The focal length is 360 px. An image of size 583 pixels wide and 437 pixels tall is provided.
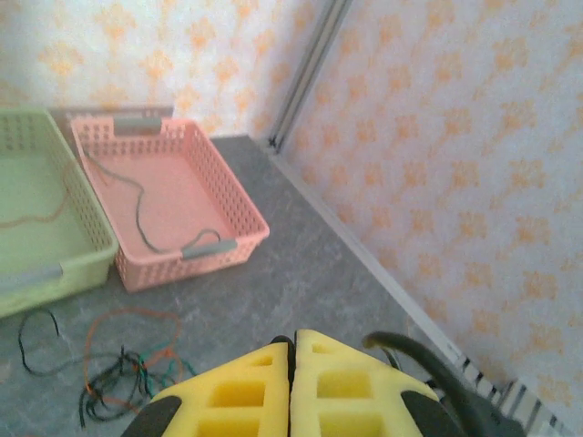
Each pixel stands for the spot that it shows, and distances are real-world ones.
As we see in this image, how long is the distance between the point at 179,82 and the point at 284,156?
0.36 m

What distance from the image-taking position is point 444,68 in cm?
62.2

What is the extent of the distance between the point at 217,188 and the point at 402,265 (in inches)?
16.64

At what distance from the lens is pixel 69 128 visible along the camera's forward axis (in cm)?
53.9

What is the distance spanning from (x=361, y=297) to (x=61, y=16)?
2.022ft

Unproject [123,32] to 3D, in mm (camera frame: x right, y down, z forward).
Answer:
(-245, -280, 532)

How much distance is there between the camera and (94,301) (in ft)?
1.47

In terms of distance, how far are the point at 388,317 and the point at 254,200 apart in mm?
330

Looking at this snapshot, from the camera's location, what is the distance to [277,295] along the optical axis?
567mm

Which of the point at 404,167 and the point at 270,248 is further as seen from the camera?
the point at 404,167

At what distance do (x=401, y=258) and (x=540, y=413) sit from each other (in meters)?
0.35

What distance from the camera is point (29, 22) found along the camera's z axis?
455 mm

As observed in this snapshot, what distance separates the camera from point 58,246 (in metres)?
0.48

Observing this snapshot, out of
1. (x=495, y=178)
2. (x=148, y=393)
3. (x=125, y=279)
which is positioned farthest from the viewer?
(x=495, y=178)

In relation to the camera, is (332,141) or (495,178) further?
(332,141)

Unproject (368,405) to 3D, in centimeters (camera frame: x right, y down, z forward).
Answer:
(1.3, 3.1, 5.9)

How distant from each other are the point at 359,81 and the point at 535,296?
518mm

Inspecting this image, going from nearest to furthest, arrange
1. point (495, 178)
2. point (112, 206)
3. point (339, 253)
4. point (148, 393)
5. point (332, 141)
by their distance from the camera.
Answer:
point (148, 393)
point (112, 206)
point (495, 178)
point (339, 253)
point (332, 141)

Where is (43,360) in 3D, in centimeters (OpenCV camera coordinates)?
(-26.3, 15.2, 38.3)

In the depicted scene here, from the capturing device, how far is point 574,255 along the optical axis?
0.55 metres

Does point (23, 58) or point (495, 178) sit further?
point (495, 178)

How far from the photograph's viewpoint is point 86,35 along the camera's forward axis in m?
0.50

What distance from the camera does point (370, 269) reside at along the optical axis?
2.354 ft
